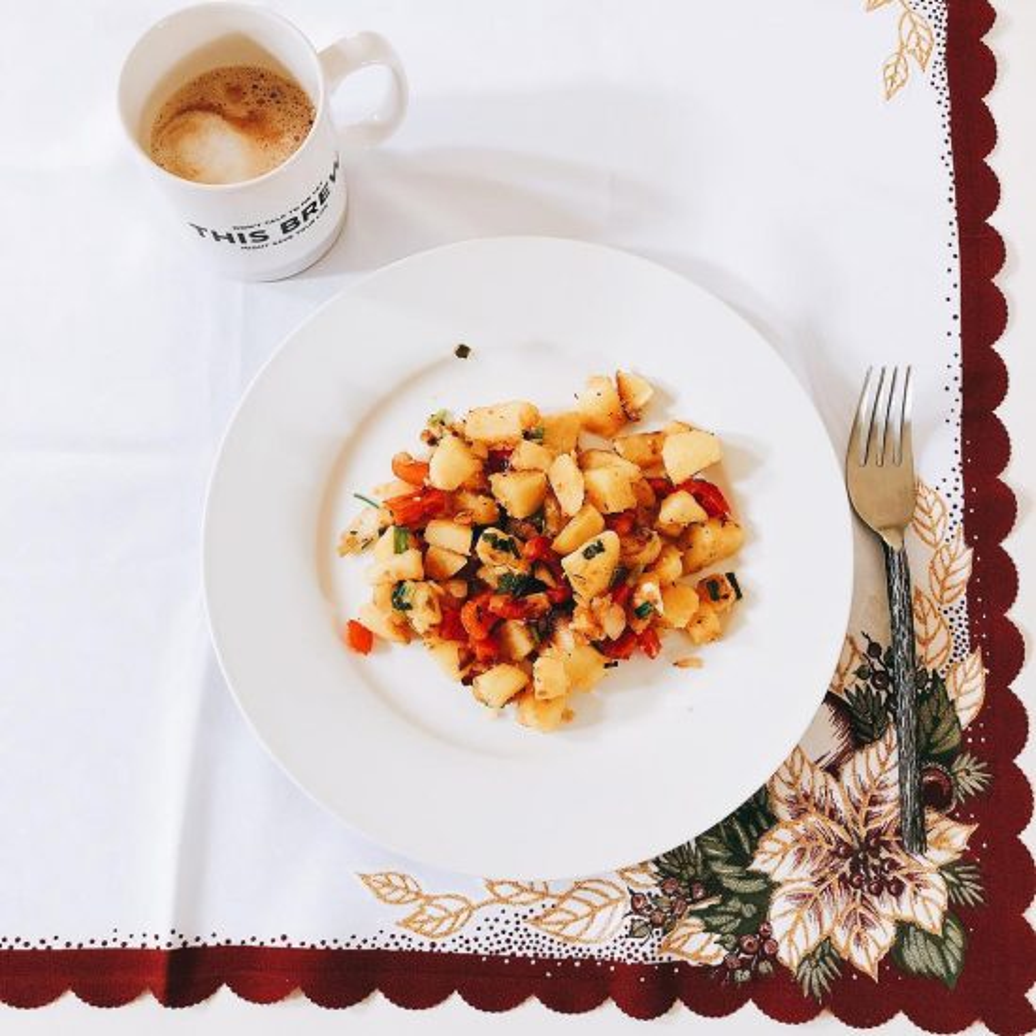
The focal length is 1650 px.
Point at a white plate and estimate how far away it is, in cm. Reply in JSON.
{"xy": [404, 696], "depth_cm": 67.6}
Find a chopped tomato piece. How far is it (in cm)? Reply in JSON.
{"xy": [417, 507], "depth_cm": 66.7}
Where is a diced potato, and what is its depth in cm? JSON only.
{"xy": [500, 422], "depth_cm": 67.1}
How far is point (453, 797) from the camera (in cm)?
66.0
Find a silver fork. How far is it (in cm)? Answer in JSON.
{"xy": [891, 518], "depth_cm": 69.5}
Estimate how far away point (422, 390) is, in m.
0.695
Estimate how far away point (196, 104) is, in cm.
66.1
